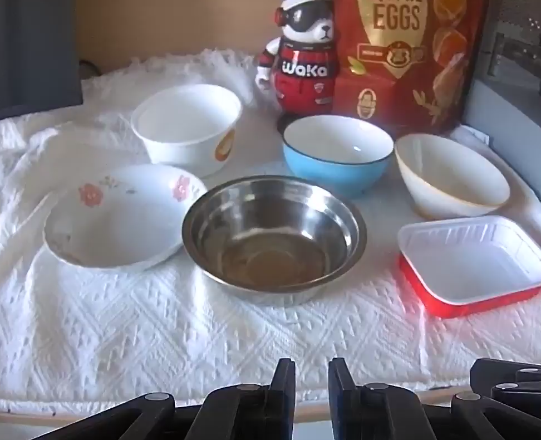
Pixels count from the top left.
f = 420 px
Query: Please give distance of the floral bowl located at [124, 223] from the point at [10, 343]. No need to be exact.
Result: 0.19 metres
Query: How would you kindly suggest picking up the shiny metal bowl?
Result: Please grip it gently but firmly by the rim, as its smooth surface could slip.
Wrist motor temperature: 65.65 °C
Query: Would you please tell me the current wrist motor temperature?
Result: The wrist motor temperature is 65.65 °C.
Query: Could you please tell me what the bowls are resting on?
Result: They are resting on a white, textured cloth spread over a flat surface.
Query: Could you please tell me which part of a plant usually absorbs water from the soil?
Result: The roots usually absorb water from the soil.
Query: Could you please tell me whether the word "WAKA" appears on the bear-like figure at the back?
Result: Yes, the word "WAKA" appears on the figure's chest.
